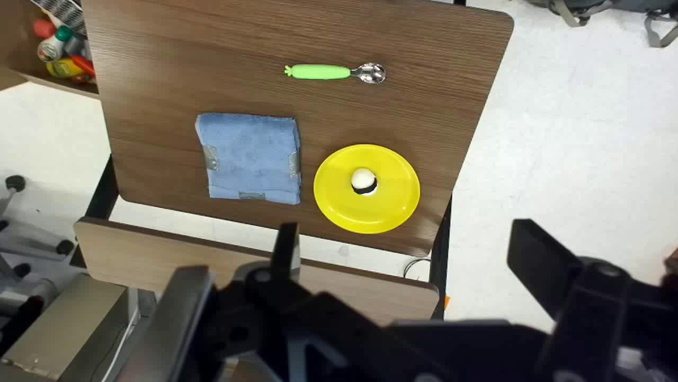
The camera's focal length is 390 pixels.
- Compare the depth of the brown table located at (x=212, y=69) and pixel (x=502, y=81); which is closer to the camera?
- the brown table located at (x=212, y=69)
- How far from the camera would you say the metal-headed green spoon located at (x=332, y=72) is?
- roughly 57.2 centimeters
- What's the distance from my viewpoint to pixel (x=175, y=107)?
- roughly 65.0 centimeters
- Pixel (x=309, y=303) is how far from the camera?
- roughly 9.7 centimeters
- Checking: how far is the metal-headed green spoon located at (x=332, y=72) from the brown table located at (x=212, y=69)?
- roughly 19.1 centimeters
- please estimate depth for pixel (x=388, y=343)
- roughly 8.1 centimeters
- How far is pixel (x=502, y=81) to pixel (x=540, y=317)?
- roughly 116.6 centimeters
